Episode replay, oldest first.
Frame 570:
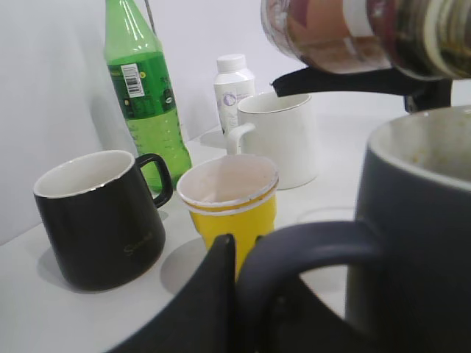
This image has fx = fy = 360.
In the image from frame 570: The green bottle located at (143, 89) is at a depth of 383 millimetres.
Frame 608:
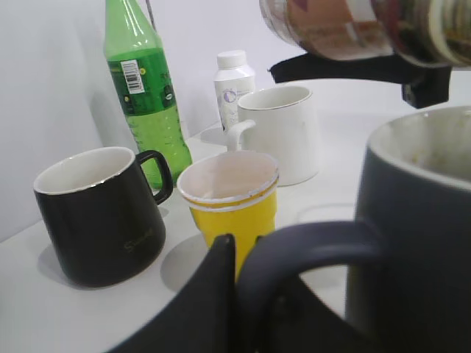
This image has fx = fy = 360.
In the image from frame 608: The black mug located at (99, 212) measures 115 millimetres across.
